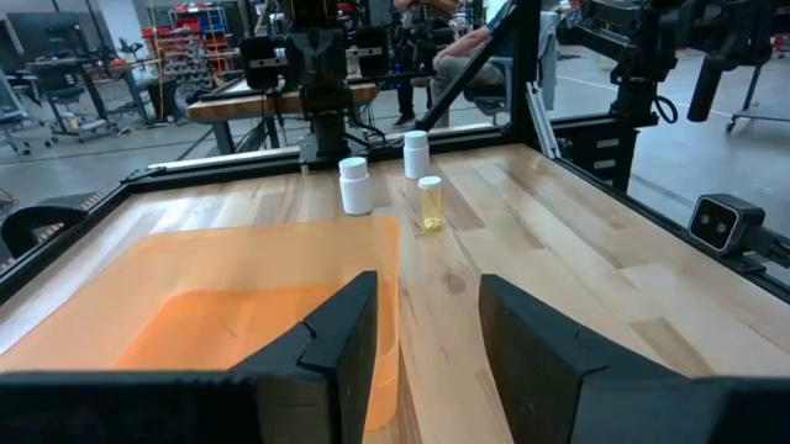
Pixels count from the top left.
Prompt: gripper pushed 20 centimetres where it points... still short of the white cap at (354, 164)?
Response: yes

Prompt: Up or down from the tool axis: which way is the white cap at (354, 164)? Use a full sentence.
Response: To aim directly at the white cap at (354, 164), the end effector must shift, in its own frame, down.

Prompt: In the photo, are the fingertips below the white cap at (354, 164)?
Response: Yes.

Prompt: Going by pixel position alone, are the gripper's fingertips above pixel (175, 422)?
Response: Yes.

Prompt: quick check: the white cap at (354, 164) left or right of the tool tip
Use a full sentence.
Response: To reach the white cap at (354, 164), the hand has to go left.

